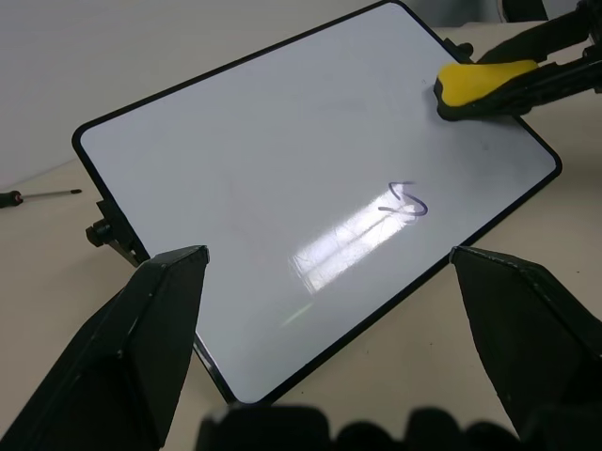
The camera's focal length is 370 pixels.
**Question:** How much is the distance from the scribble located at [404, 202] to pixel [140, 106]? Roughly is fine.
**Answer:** roughly 7 inches

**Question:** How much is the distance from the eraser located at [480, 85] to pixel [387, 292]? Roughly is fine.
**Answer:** roughly 6 inches

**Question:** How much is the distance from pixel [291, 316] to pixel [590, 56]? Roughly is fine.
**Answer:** roughly 9 inches

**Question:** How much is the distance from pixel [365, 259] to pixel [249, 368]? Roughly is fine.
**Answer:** roughly 4 inches

